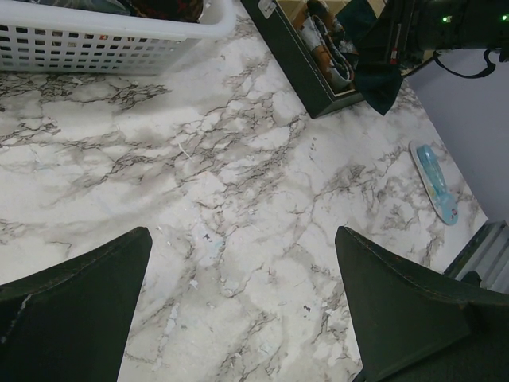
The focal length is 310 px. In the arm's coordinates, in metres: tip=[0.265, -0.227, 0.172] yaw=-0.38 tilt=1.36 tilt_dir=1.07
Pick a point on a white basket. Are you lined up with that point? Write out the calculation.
White basket: at (43, 37)
Going straight down, the gripper lands at: (159, 285)
Gap right in the picture ≈ -0.124 m
Gap up in the picture ≈ 0.151 m
Picture right, in the arm's axes = (cos(yaw), sin(yaw)) = (cos(-0.38), sin(-0.38)) = (0.929, -0.371)
Picture up, in the arm's axes = (-sin(yaw), cos(yaw)) = (0.371, 0.929)
Move = gap right × picture right + gap up × picture up = -0.124 × (0.929, -0.371) + 0.151 × (0.371, 0.929) = (-0.059, 0.186) m
Goal = tip + move = (0.265, -0.227) + (-0.059, 0.186) = (0.206, -0.041) m
Length of the move = √((-0.059)² + 0.186²) = 0.195 m
Lined up (within 0.02 m)? 0.195 ≥ 0.02, so no
